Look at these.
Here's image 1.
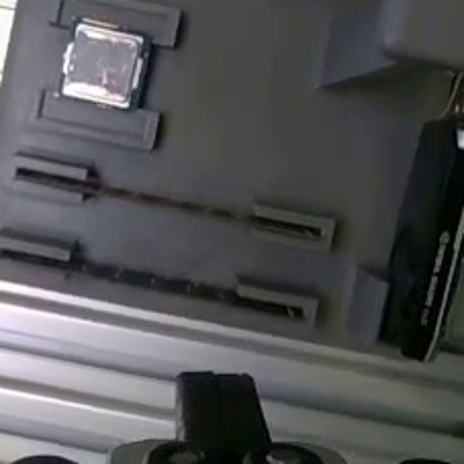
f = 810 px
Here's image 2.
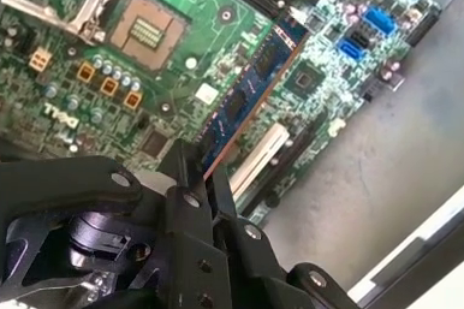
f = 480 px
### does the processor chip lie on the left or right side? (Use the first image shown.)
Left

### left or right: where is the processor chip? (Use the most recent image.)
Left

